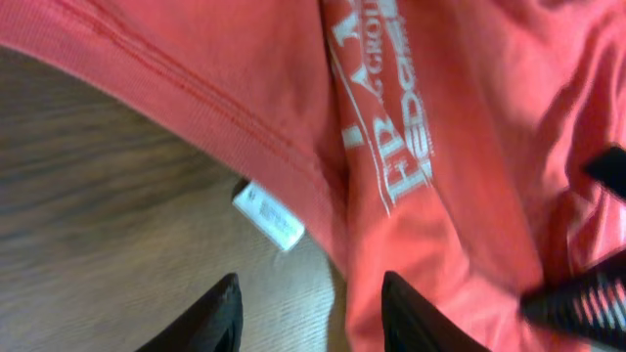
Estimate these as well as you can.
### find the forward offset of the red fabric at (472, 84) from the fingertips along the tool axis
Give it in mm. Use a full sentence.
Ignoring sideways offset, the red fabric at (472, 84) is ahead of the fingertips along the gripper's axis by 130mm.

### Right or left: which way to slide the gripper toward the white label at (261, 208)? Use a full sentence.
The lateral correction needed for the white label at (261, 208) is to the left.

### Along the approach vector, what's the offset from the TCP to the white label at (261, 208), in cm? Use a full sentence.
To be level with the white label at (261, 208), the gripper must still advance 4.5cm.

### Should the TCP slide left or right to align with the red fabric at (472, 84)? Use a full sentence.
To reach the red fabric at (472, 84), the hand has to go right.

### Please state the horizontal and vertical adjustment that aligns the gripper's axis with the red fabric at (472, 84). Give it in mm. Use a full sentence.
The alignment correction needed for the red fabric at (472, 84) in the end effector's frame is 99mm right and 38mm up.

